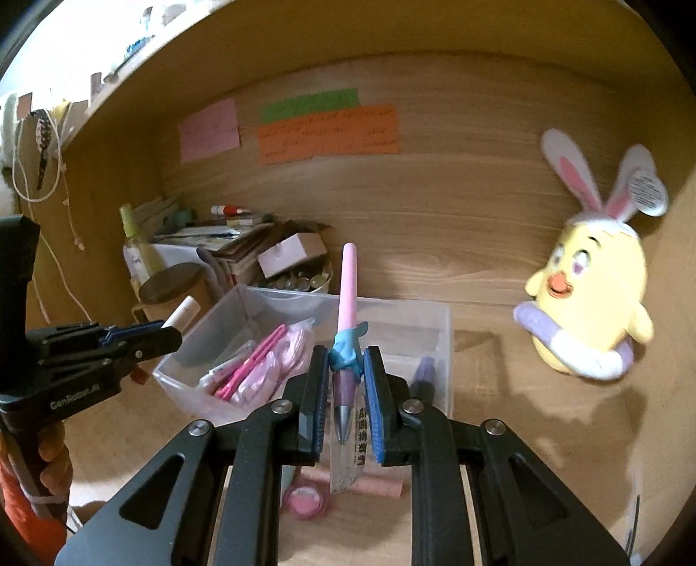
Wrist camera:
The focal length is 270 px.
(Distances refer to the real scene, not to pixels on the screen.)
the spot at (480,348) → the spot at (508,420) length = 10.6 centimeters
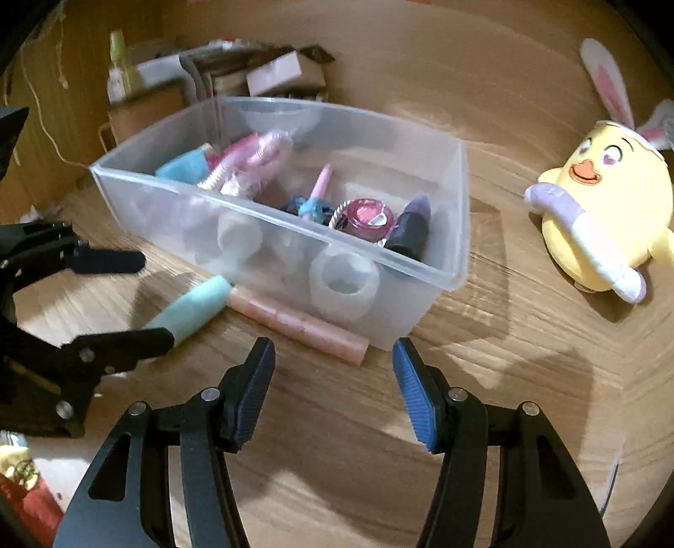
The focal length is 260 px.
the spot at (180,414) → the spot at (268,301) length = 8.2 centimeters
